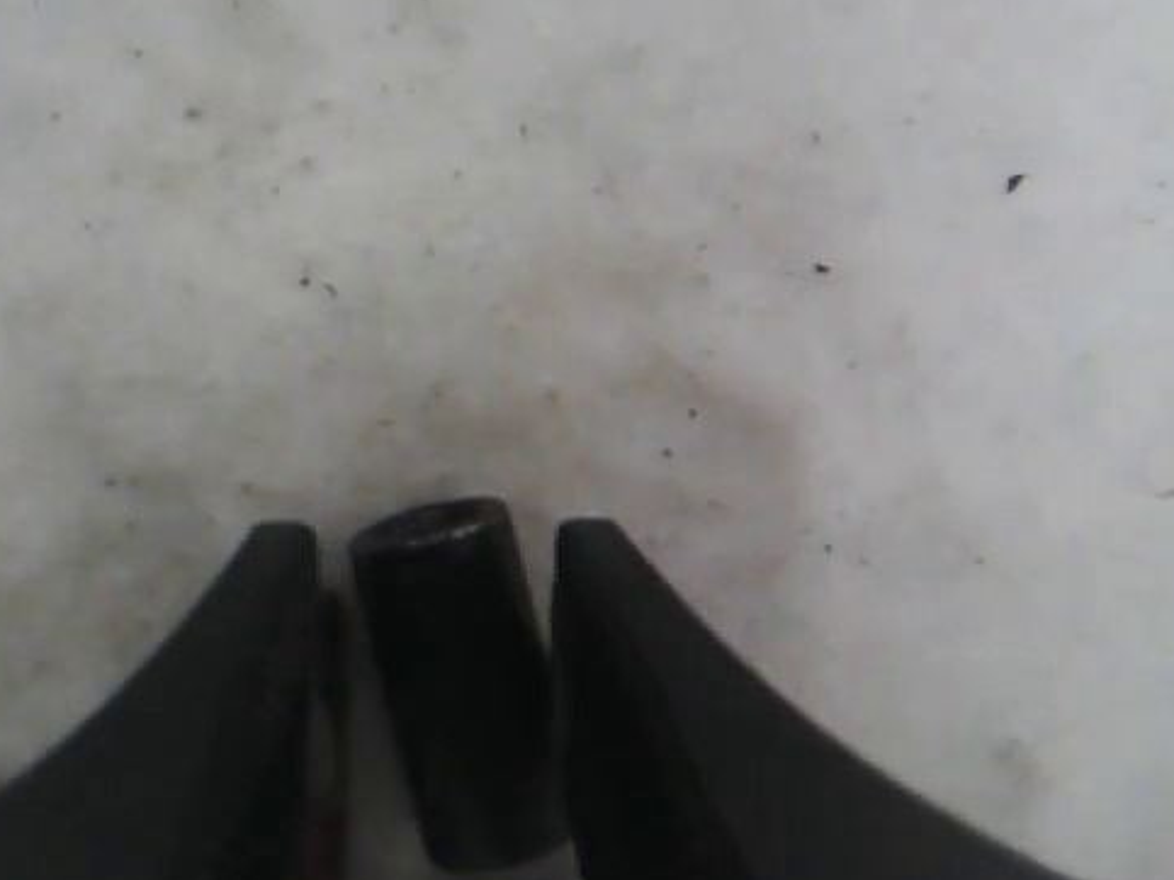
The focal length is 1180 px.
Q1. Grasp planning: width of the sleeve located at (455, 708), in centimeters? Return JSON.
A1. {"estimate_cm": 1.6}

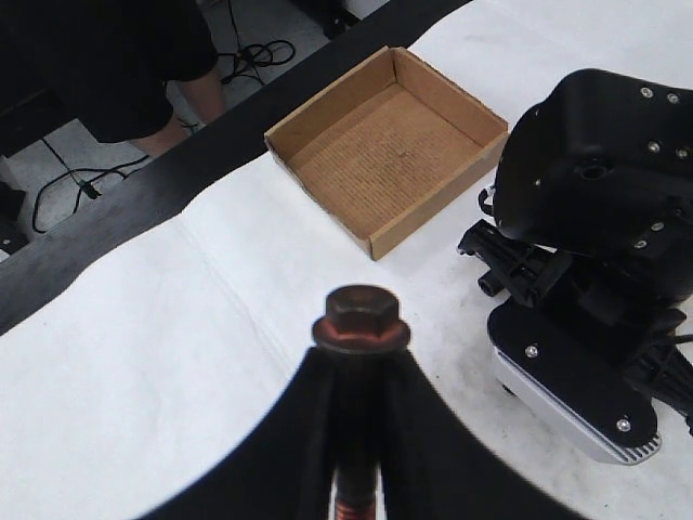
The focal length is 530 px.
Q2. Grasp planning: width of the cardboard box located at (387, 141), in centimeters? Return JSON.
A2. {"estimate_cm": 16.3}

